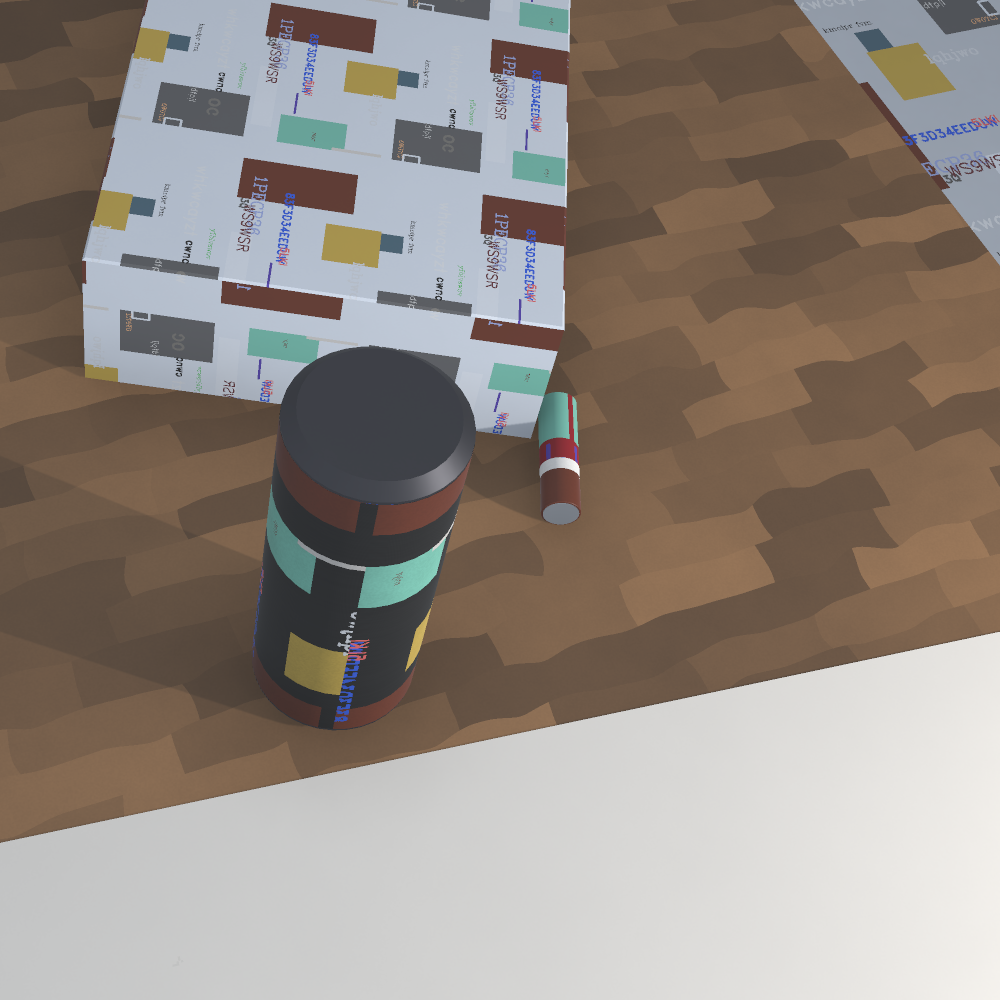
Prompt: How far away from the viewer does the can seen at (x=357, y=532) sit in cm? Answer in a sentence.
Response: The depth of the can seen at (x=357, y=532) is 46.5 cm.

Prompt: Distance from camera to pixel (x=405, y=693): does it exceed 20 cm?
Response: Yes

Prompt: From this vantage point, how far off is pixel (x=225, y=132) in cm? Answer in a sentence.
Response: In this image, the depth of pixel (x=225, y=132) is roughly 61.8 cm.

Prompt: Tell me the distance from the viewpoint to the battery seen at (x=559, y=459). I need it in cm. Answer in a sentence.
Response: The depth of the battery seen at (x=559, y=459) is 62.1 cm.

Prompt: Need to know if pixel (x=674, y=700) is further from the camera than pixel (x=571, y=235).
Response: No

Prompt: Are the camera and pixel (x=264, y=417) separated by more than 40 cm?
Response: Yes

